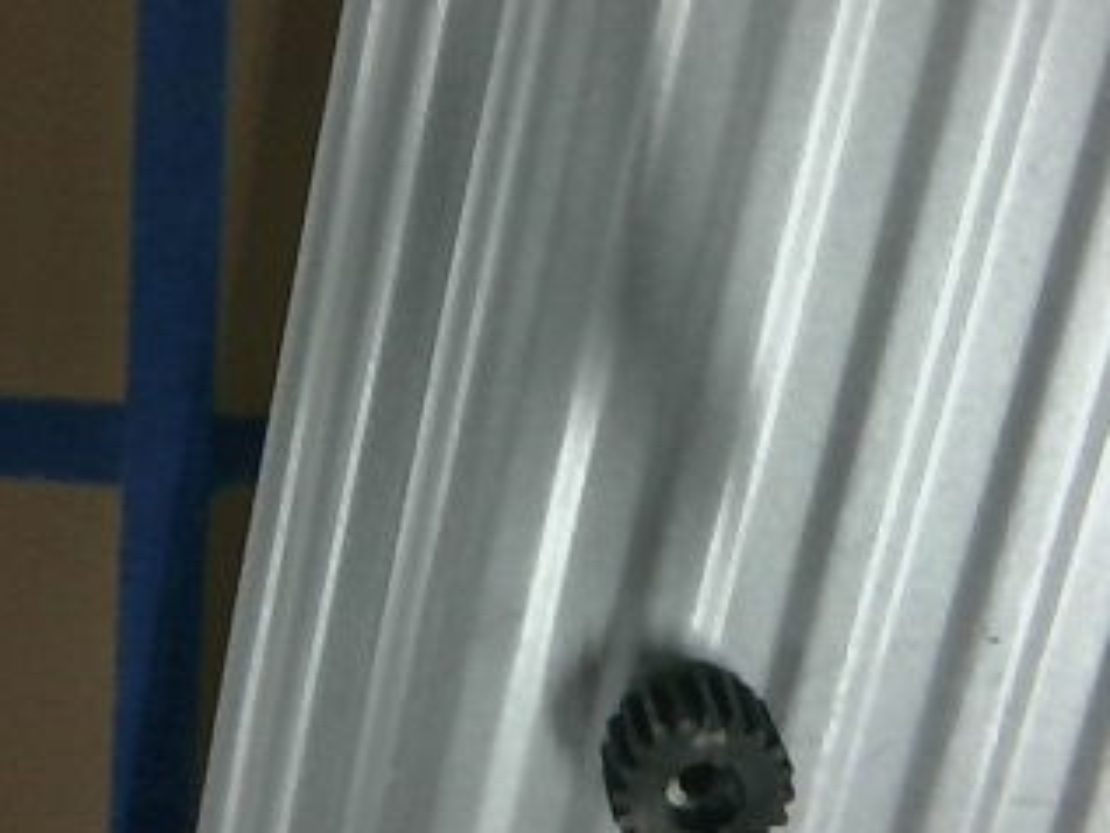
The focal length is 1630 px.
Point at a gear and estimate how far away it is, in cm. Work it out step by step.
Location: (695, 750)
Edge pixels: (614, 809), (774, 729)
Span in pixels = sqrt((774 - 614)^2 + (809 - 729)^2) = 179 px
Actual span ≈ 2.0 cm
Distance from the camera = focal length * actual span / span in pixels = 1630 * 2.0 / 179 = 18.2 cm
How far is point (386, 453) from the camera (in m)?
0.185
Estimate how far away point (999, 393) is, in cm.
18.8
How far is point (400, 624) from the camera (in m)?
0.191
